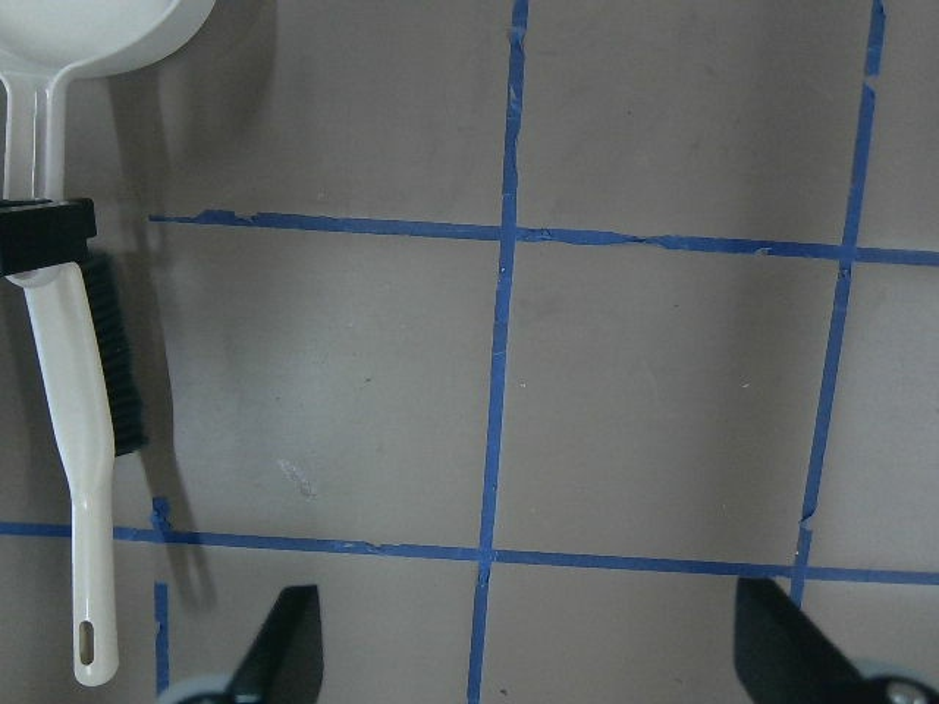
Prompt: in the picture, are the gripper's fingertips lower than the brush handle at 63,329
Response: yes

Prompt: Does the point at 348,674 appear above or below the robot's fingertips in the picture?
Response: below

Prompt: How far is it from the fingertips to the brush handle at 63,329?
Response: about 39.0 cm

